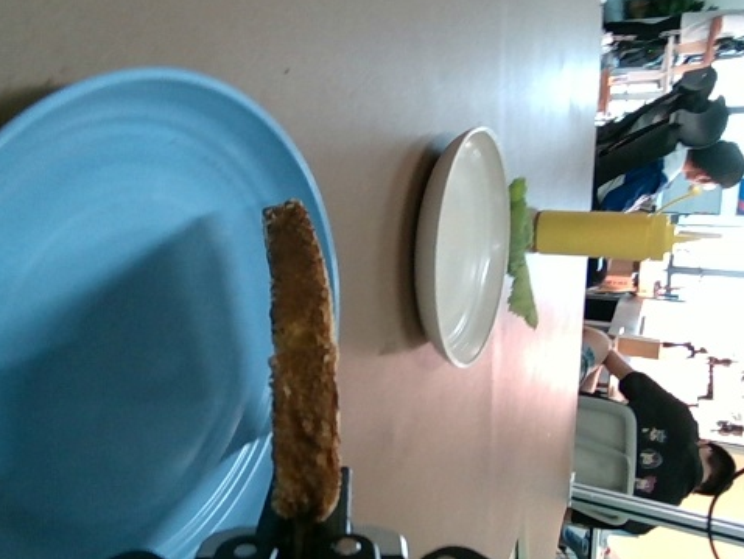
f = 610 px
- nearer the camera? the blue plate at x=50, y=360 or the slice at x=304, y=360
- the slice
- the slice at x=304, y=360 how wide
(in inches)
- ~0.5 in
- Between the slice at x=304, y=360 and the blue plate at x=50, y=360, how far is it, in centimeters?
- ~10.3 cm
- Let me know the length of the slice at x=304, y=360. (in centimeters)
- ~7.4 cm
